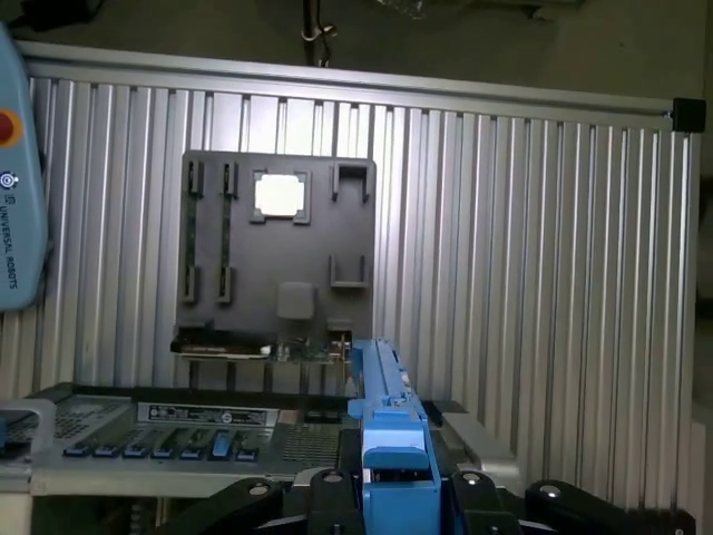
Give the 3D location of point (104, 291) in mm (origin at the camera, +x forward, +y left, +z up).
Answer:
(457, 264, -20)

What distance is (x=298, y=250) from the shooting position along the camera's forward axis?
0.466m

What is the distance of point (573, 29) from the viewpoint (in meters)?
1.413

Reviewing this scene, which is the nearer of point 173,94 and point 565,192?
point 173,94

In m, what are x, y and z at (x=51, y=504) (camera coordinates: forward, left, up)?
(0.314, 0.220, -0.168)

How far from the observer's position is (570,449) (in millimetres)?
501

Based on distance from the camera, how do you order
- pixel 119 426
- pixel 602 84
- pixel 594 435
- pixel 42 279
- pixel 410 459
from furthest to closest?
pixel 602 84
pixel 594 435
pixel 42 279
pixel 119 426
pixel 410 459

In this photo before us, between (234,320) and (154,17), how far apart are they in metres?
1.235

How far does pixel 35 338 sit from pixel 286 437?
0.955 feet

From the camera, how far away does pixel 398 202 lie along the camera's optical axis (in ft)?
1.594

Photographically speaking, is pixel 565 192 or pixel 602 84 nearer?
pixel 565 192

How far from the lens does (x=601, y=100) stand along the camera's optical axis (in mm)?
511

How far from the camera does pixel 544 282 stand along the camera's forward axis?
0.499 meters

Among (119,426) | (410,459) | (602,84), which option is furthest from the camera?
(602,84)

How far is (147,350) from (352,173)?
287mm

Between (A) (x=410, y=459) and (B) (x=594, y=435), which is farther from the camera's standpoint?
(B) (x=594, y=435)

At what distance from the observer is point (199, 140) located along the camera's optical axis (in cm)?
46.7

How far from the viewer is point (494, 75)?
1.376 m

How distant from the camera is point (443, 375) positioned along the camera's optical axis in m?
0.487

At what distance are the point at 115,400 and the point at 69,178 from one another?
23.5cm

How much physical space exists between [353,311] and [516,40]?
1.312m

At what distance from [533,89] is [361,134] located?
0.208m

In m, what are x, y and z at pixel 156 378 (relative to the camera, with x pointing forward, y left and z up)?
(0.460, 0.210, -0.112)
